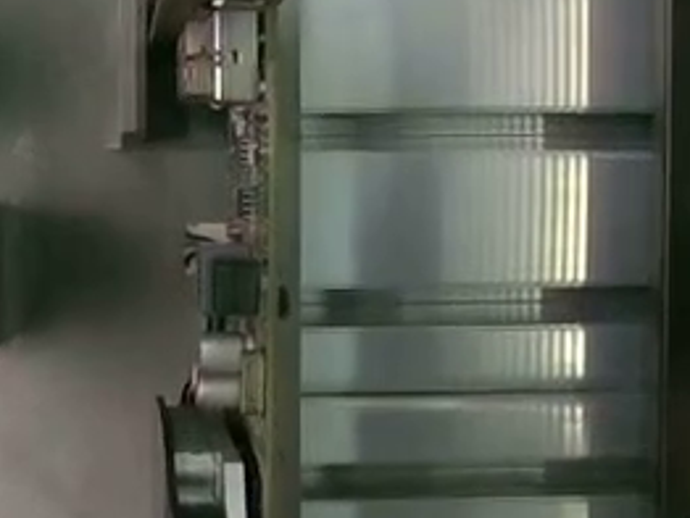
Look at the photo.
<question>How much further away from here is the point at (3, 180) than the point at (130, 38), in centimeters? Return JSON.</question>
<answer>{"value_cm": 3.3}</answer>
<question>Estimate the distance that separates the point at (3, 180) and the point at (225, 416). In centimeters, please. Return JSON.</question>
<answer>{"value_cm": 8.8}</answer>
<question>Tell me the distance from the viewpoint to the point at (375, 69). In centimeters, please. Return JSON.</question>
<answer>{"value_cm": 23.8}</answer>
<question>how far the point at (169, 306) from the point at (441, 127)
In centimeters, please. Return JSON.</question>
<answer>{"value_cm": 7.3}</answer>
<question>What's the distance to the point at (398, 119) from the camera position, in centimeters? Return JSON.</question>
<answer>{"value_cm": 24.0}</answer>
